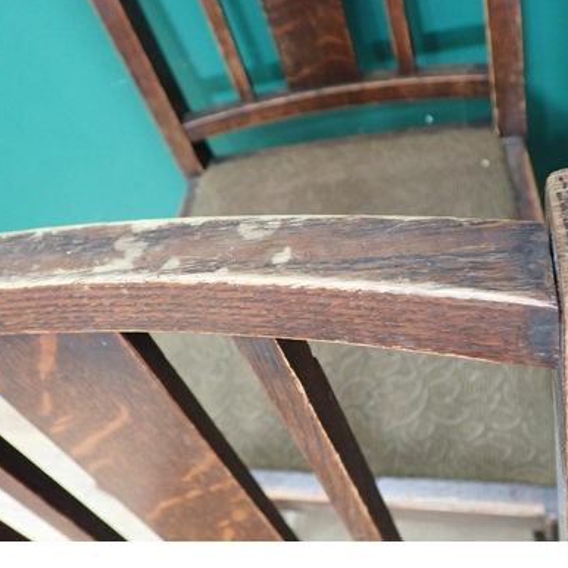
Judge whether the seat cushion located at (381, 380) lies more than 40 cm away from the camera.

yes

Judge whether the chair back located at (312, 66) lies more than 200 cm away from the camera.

no

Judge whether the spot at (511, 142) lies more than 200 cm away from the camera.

no

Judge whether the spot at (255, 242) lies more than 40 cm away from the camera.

yes

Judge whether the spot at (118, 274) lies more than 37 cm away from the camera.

yes

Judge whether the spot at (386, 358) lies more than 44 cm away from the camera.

yes

